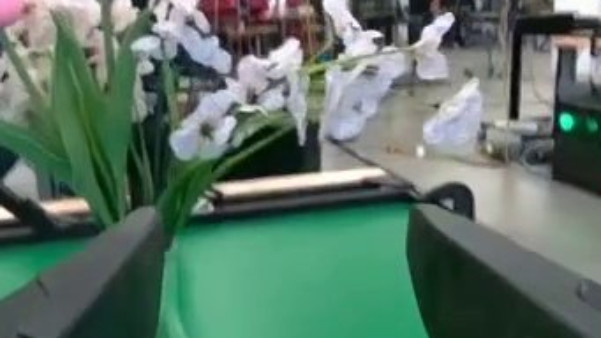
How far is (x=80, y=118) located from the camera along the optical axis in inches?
12.28

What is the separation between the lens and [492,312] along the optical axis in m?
0.08

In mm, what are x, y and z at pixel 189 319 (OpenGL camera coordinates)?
(-112, -149, -564)

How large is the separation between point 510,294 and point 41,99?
0.976 feet

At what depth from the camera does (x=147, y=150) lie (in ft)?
1.10

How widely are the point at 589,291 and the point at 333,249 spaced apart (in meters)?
0.66

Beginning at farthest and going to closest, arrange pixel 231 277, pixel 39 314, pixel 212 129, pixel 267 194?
pixel 267 194
pixel 231 277
pixel 212 129
pixel 39 314

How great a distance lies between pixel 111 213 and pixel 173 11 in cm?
12.7

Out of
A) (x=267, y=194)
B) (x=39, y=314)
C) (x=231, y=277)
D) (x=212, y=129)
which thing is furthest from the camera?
(x=267, y=194)

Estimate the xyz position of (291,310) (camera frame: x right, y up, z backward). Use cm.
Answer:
(-1.1, -14.0, -57.6)

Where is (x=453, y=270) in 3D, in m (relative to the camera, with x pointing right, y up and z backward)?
(0.023, -0.015, -0.092)

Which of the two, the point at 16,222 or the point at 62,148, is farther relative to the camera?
the point at 16,222

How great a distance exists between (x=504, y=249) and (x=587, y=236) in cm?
338.2

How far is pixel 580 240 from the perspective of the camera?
312.3 centimetres

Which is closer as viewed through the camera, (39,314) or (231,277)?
(39,314)

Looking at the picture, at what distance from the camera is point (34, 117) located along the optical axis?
318mm

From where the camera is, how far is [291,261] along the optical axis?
698mm

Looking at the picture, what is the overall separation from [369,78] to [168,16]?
0.375 feet

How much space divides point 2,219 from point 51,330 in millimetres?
864

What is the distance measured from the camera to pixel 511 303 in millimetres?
78

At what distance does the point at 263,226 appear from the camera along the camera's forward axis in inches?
31.89

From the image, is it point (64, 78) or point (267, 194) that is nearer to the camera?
point (64, 78)

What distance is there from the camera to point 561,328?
0.07 meters
